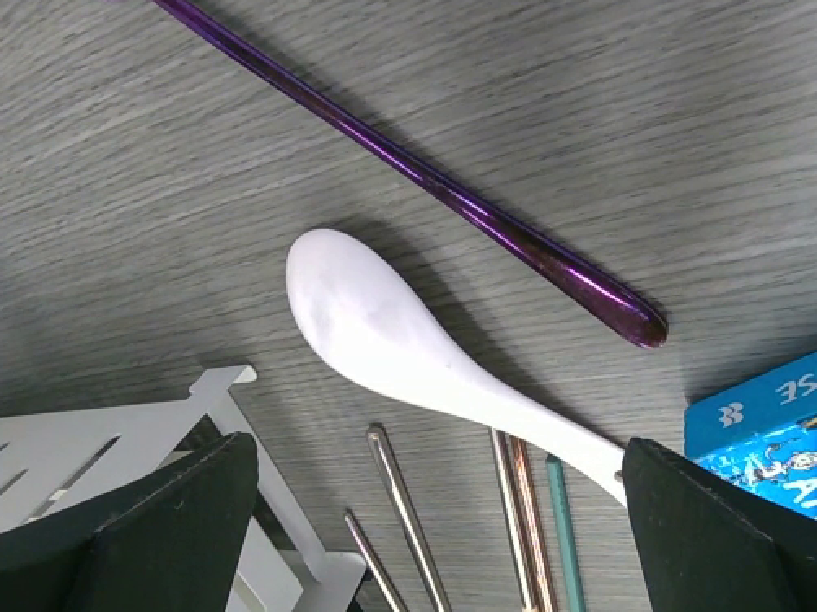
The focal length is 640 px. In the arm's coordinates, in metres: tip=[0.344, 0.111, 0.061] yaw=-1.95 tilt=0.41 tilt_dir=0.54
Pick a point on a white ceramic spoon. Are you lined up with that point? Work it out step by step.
White ceramic spoon: at (414, 358)
Where the gripper would land: (479, 366)
Offset right in the image ≈ -0.017 m
Offset up in the image ≈ 0.002 m
Image right, in the arm's axes = (cos(yaw), sin(yaw)) = (cos(-1.95), sin(-1.95)) = (-0.370, -0.929)
Image up, in the arm's axes = (-sin(yaw), cos(yaw)) = (0.929, -0.370)
Move = offset right × image right + offset up × image up = -0.017 × (-0.370, -0.929) + 0.002 × (0.929, -0.370) = (0.008, 0.015) m
New position = tip + move = (0.344, 0.111) + (0.008, 0.015) = (0.352, 0.126) m
Distance to move = √(0.008² + 0.015²) = 0.017 m
Lined up (within 0.02 m)? 0.017 < 0.02, so yes
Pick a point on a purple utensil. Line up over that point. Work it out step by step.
Purple utensil: at (397, 158)
Where the gripper would land: (479, 366)
Offset right in the image ≈ -0.024 m
Offset up in the image ≈ 0.052 m
Image right, in the arm's axes = (cos(yaw), sin(yaw)) = (cos(-1.95), sin(-1.95)) = (-0.370, -0.929)
Image up, in the arm's axes = (-sin(yaw), cos(yaw)) = (0.929, -0.370)
Move = offset right × image right + offset up × image up = -0.024 × (-0.370, -0.929) + 0.052 × (0.929, -0.370) = (0.057, 0.003) m
New position = tip + move = (0.344, 0.111) + (0.057, 0.003) = (0.401, 0.114) m
Distance to move = √(0.057² + 0.003²) = 0.057 m
Lined up before moving (within 0.02 m)? 0.057 ≥ 0.02, so no
